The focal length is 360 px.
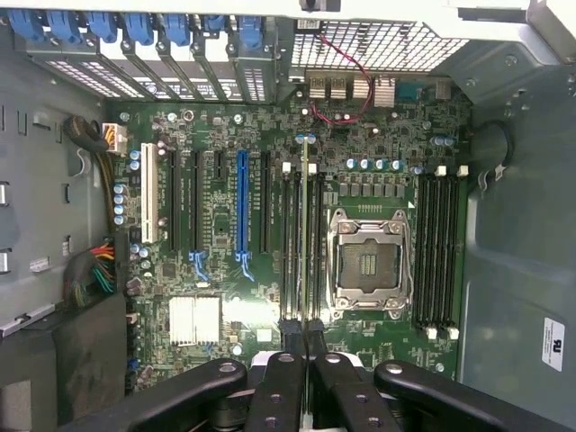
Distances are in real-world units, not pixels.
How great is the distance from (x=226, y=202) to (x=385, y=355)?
21.0cm

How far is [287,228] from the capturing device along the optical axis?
1.064 feet

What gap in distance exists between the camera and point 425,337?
330mm

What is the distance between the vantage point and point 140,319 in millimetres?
327

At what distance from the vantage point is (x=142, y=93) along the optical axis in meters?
0.290

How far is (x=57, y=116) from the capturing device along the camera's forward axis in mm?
245

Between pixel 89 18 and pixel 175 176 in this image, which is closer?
pixel 89 18

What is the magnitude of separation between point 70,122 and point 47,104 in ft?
0.063

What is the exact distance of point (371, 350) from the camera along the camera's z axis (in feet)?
1.104

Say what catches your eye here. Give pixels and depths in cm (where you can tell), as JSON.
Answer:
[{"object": "processor socket", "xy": [370, 260], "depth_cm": 32.7}, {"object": "ram", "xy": [304, 224]}]

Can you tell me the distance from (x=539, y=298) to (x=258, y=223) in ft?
0.729

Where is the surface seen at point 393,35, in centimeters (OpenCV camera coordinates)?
(6.6, -11.5, 21.9)

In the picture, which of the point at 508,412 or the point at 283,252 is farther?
the point at 283,252

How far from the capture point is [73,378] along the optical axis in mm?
226

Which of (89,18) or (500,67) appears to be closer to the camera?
(89,18)

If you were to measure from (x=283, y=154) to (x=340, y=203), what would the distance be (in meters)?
0.068

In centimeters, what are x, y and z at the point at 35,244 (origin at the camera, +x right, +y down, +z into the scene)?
(-16.2, 1.6, 22.6)

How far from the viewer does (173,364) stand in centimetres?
33.1
